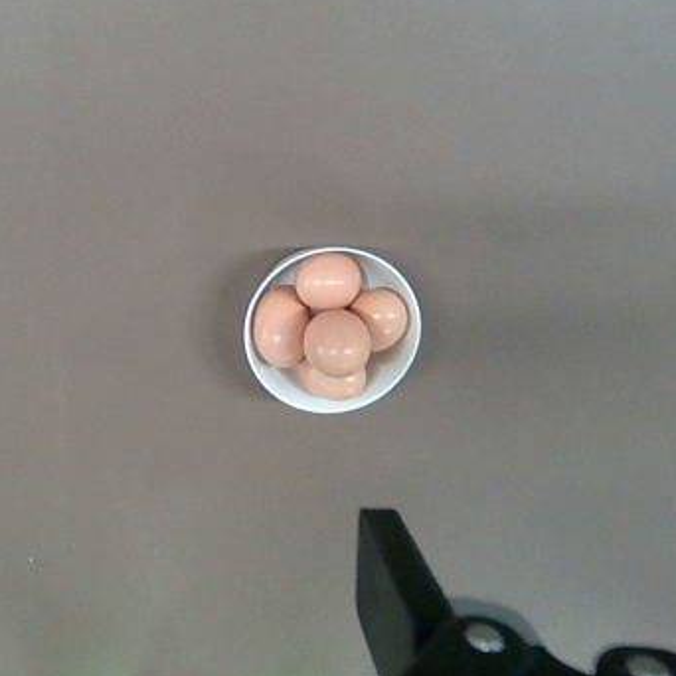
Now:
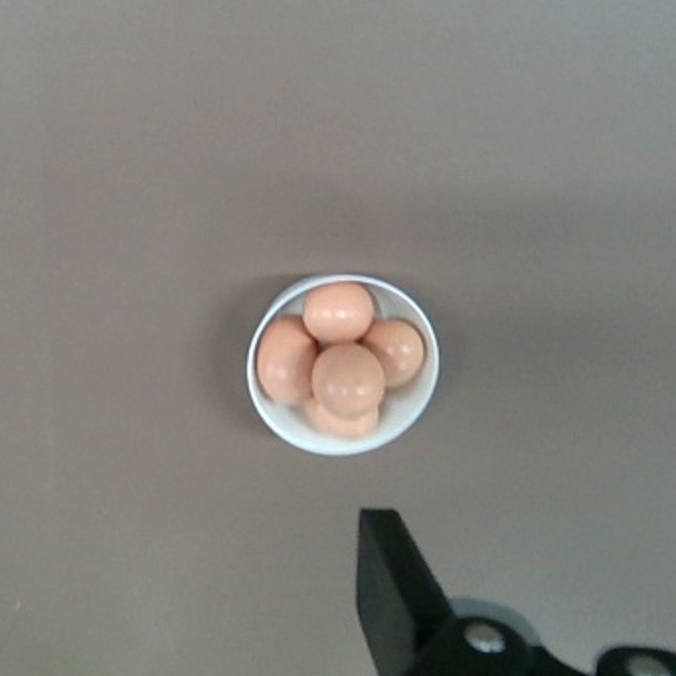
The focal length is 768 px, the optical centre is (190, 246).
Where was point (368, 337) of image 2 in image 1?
[356, 304]
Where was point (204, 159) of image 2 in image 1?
[204, 140]
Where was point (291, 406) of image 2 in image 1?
[285, 368]
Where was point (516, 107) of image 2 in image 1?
[493, 92]
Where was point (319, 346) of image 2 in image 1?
[310, 313]
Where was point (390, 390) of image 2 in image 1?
[376, 353]
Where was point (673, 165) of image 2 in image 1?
[639, 145]
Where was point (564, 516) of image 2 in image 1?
[540, 474]
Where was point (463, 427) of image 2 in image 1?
[446, 391]
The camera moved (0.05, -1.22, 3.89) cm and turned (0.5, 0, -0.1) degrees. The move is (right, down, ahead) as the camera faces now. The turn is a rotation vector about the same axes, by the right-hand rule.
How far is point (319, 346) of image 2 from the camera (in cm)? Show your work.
Match in image 1: (310, 313)
Lens distortion: small
With the camera's turn undone = (310, 313) rotated by (-0.5, 0, 0.1) degrees = (310, 320)
Parallax in y = 320 - 346 = -26 px
Pixels from centre = 320 - 246 = 74 px
Depth = (focal length * move down - pixels from centre * move ahead) / parallax = (768 * (-1.22) - 74 * 3.89) / (-26) = (-936.96 - 287.86) / (-26) = -1224.82 / (-26) = 47.1 cm
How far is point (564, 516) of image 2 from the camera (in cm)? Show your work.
Match in image 1: (540, 474)
Lens distortion: small
With the camera's turn undone = (540, 474) rotated by (-0.5, 0, 0.1) degrees = (541, 482)
Parallax in y = 482 - 516 = -34 px
Pixels from centre = 482 - 246 = 236 px
Depth = (focal length * move down - pixels from centre * move ahead) / parallax = (768 * (-1.22) - 236 * 3.89) / (-34) = (-936.96 - 918.04) / (-34) = -1855 / (-34) = 54.6 cm
